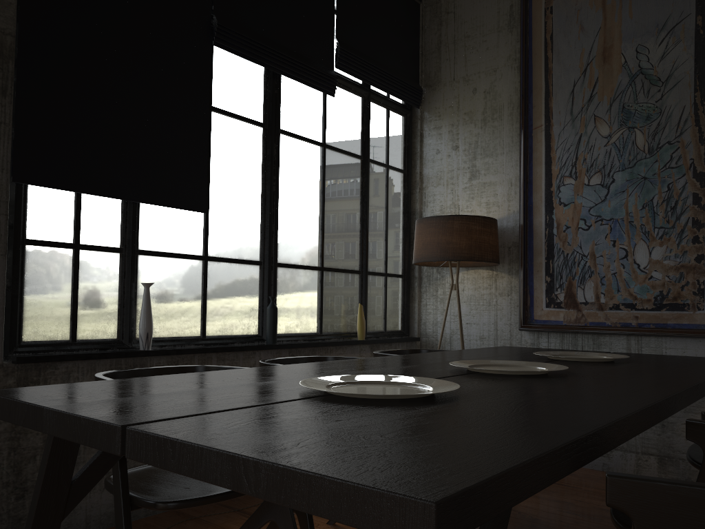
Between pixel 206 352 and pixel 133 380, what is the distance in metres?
1.79

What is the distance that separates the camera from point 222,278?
426cm

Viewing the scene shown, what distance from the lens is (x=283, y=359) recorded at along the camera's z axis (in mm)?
3409

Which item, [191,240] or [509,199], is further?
[509,199]

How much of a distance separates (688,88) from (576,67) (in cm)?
91

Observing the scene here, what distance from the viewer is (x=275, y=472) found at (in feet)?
3.46

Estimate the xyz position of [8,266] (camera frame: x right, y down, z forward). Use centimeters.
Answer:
(-178, -9, 315)

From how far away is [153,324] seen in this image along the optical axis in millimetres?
3828

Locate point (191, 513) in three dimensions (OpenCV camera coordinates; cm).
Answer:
(-99, 141, 374)

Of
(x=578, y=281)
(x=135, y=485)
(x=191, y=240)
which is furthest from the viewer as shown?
(x=578, y=281)

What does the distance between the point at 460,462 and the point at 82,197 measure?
10.1ft

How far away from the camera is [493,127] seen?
222 inches

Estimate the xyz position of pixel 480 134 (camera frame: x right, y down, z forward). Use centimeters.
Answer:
(120, -140, 572)

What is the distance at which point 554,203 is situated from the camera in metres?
5.19

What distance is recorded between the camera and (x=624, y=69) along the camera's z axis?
16.0 feet

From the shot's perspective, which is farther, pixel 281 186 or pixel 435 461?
pixel 281 186

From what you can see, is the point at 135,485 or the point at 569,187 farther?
the point at 569,187

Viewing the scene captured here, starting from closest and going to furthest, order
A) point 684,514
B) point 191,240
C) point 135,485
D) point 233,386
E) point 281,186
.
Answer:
point 684,514 → point 233,386 → point 135,485 → point 191,240 → point 281,186

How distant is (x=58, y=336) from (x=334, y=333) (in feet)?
7.70

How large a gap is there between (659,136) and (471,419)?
407 cm

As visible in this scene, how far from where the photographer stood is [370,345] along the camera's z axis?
17.8ft

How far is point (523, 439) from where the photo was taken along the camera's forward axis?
4.22 ft

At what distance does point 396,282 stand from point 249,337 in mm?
1938
